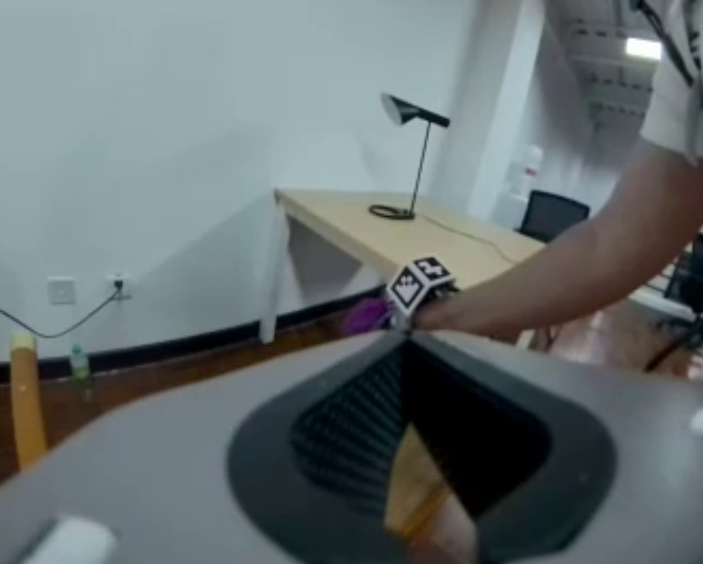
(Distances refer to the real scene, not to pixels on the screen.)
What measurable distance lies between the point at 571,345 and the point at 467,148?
5.090ft

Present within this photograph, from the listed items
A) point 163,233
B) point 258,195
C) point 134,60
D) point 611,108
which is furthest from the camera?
point 611,108

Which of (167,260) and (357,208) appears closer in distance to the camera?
(167,260)

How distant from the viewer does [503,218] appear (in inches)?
98.42

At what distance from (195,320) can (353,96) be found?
116.3 cm

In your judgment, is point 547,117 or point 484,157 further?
point 547,117

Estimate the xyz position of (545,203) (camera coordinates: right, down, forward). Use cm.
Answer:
(143.4, -50.4, 205.4)

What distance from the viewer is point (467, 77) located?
65.79 inches

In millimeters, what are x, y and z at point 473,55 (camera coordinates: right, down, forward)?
(800, -1422, 1598)

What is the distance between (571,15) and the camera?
2.167 meters

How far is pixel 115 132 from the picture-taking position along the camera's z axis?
2.479ft

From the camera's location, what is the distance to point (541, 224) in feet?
6.826

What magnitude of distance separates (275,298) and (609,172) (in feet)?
17.701

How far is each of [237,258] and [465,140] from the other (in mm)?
1557

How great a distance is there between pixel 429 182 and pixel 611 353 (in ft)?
5.967

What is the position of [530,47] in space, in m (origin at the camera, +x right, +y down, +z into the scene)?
(1.298, -1.594, 1.623)

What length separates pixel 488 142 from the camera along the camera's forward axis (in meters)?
1.784

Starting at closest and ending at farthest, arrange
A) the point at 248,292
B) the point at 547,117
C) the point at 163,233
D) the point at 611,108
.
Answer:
the point at 163,233 < the point at 248,292 < the point at 547,117 < the point at 611,108

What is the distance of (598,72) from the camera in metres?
3.257

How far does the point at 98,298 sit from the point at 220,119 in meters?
0.747

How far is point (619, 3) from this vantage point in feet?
5.160

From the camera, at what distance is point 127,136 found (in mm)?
785

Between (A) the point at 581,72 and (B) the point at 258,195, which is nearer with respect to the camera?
(B) the point at 258,195
